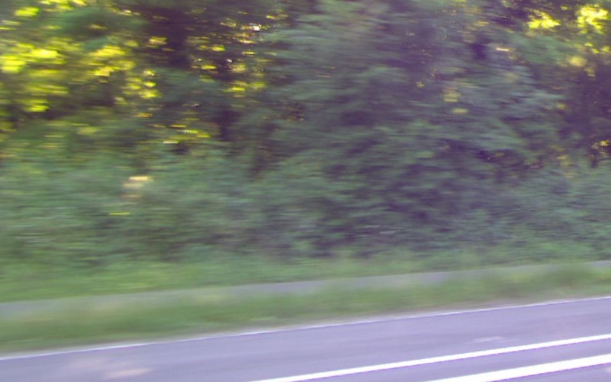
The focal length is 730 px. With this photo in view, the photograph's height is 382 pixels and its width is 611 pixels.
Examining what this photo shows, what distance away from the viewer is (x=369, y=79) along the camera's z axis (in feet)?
42.1

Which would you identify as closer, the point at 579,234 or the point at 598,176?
the point at 579,234

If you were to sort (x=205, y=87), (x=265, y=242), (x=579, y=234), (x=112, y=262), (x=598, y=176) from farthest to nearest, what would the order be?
(x=598, y=176)
(x=205, y=87)
(x=579, y=234)
(x=265, y=242)
(x=112, y=262)

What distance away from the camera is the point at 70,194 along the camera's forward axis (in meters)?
12.5

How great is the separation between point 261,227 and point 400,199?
253 centimetres

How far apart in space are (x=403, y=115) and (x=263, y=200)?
290 cm

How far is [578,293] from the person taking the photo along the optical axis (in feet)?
28.6

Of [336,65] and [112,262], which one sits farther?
[336,65]

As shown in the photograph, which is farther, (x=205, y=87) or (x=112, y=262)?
(x=205, y=87)

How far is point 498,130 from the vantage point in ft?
43.5

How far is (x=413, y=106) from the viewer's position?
13.3m

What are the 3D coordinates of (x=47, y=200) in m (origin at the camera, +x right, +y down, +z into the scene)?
(-3.92, 0.12, 12.66)

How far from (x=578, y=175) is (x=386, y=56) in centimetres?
624

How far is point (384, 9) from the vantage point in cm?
1403

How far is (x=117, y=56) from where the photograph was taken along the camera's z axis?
61.2 ft

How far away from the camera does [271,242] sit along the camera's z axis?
505 inches

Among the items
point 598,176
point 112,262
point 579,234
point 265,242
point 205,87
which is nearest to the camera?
point 112,262

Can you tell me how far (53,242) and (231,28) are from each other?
6.86 metres

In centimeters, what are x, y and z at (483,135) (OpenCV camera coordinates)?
(329, -99, 1325)

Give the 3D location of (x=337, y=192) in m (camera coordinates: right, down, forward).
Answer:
(0.58, 0.02, 12.99)

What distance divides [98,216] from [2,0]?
523 cm

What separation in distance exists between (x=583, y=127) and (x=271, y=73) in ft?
34.8

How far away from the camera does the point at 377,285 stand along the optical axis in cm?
899
